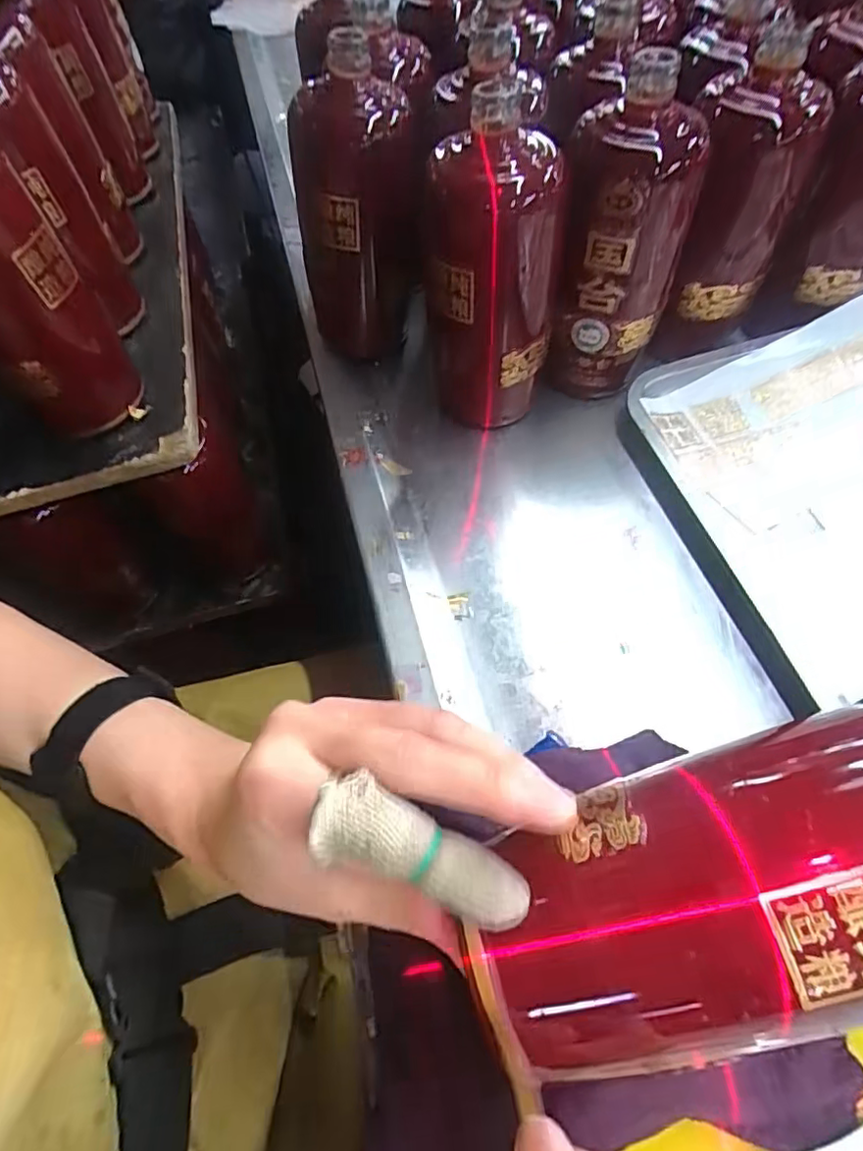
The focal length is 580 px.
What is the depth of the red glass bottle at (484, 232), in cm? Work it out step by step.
Edges: (501, 77), (480, 430)
True span ~ 22.7 cm
Span in pixels = sqrt((501 - 480)**2 + (430 - 77)**2) = 354 px
Distance from the camera = focal length * true span / span in pixels = 580 * 22.7 / 354 = 37.2 cm
